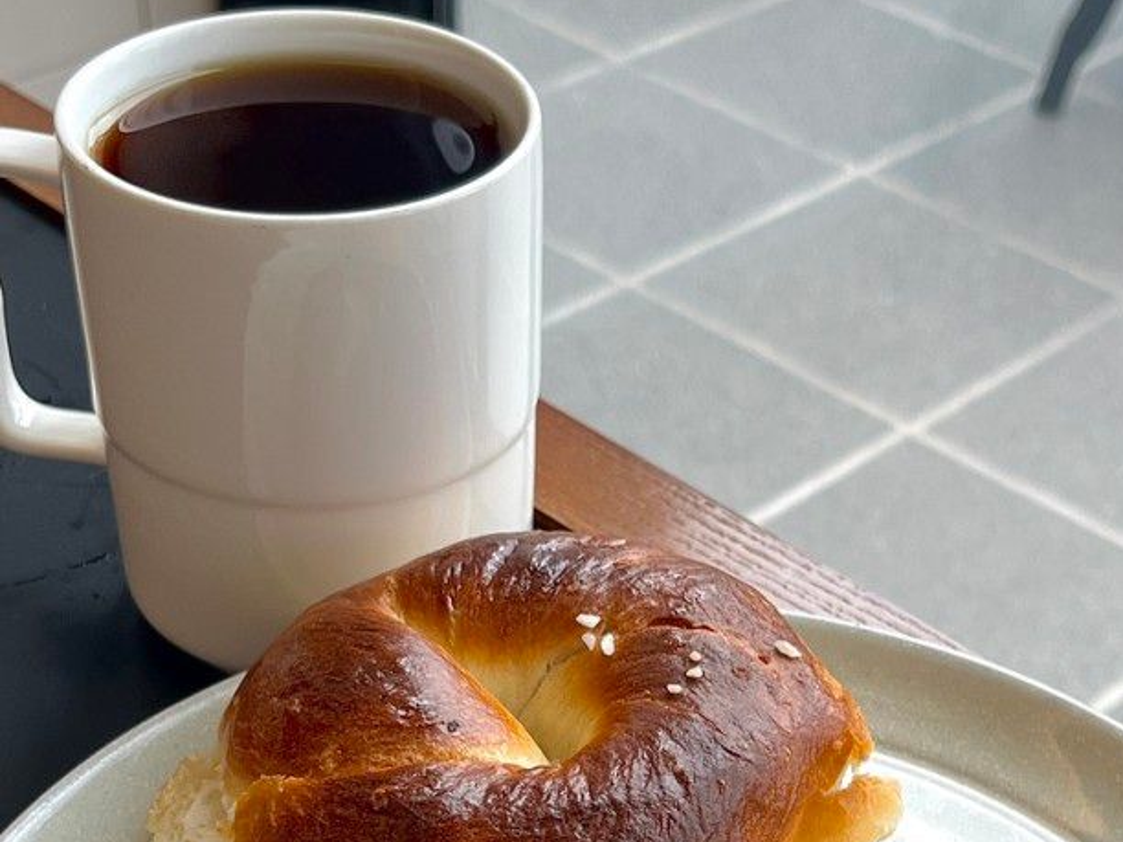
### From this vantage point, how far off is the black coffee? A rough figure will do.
The camera is 518 mm from the black coffee.

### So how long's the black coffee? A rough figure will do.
I'd put the black coffee at 68 mm.

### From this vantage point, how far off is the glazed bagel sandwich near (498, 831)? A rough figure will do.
That's 459 mm.

